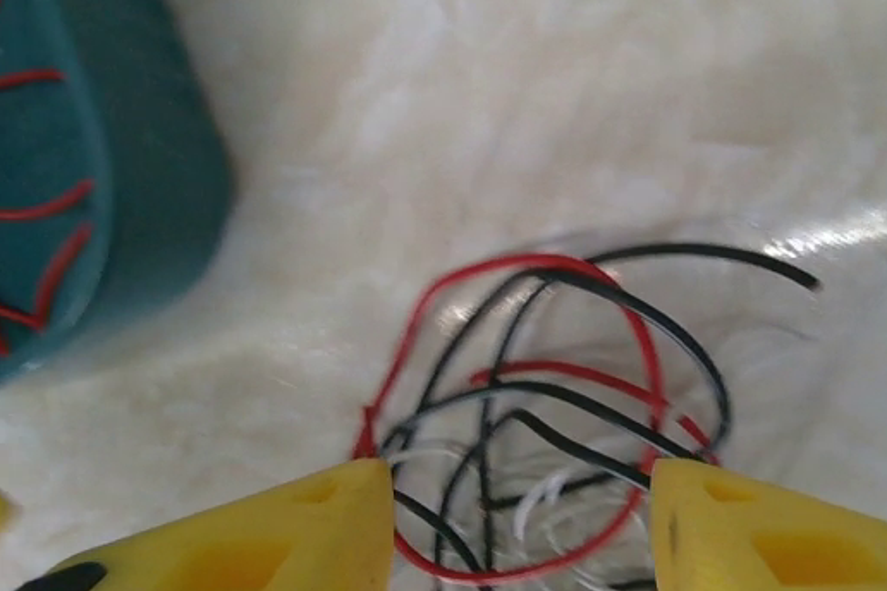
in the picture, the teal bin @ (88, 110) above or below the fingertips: above
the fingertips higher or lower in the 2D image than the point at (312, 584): higher
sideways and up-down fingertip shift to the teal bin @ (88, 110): 9.9 cm to the left, 3.2 cm up
